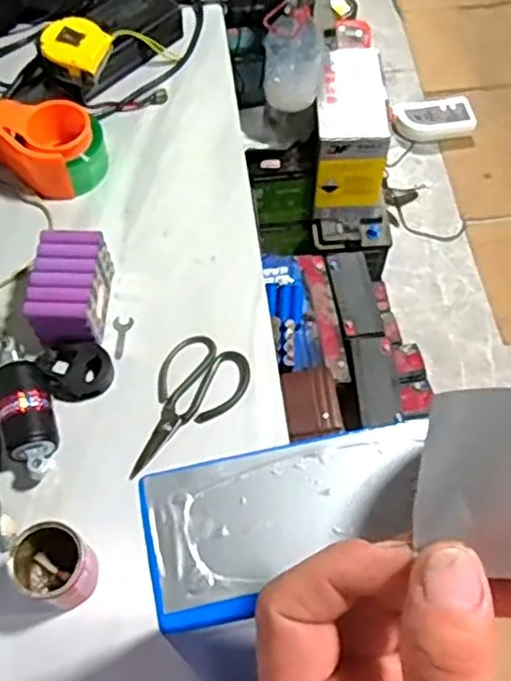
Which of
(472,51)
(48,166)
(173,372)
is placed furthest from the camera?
(472,51)

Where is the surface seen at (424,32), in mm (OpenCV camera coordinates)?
(500, -913, 2107)

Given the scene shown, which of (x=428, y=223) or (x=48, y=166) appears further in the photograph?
(x=428, y=223)

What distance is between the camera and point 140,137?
894 mm

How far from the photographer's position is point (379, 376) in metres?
1.19

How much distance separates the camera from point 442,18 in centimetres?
211.5

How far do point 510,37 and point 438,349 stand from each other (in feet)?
3.47

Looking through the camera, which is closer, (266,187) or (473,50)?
(266,187)

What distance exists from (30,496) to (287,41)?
0.94 meters

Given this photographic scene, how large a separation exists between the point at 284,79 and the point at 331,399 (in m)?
0.70

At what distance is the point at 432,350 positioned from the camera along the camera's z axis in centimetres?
159.4

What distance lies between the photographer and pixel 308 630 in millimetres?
223

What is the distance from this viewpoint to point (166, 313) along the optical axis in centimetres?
77.7

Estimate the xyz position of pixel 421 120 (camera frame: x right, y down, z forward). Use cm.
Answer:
(43.6, -57.9, 186.3)

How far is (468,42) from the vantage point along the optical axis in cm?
207.6

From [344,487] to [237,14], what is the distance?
1.27 meters

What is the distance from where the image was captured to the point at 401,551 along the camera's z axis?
219mm

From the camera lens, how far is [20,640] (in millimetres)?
613

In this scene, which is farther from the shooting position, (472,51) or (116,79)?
(472,51)

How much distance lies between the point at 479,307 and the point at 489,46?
89.0 cm

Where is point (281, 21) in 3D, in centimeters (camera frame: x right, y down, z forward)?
(4.4, -55.3, 122.9)

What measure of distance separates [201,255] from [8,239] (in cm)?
23.4

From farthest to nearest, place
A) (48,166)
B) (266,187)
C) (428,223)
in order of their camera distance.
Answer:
(428,223)
(266,187)
(48,166)
